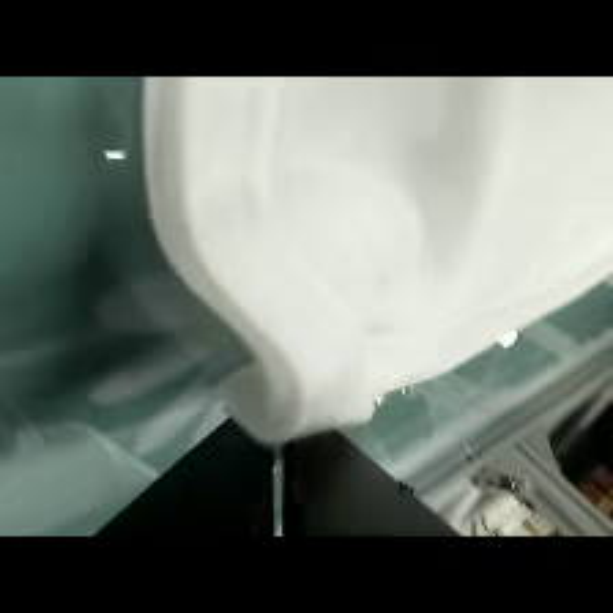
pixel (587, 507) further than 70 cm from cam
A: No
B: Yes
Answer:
A
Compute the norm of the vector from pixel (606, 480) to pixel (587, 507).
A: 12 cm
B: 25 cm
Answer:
B
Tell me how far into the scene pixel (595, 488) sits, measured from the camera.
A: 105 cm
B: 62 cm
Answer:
B
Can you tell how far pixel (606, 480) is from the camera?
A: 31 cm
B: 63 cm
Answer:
B
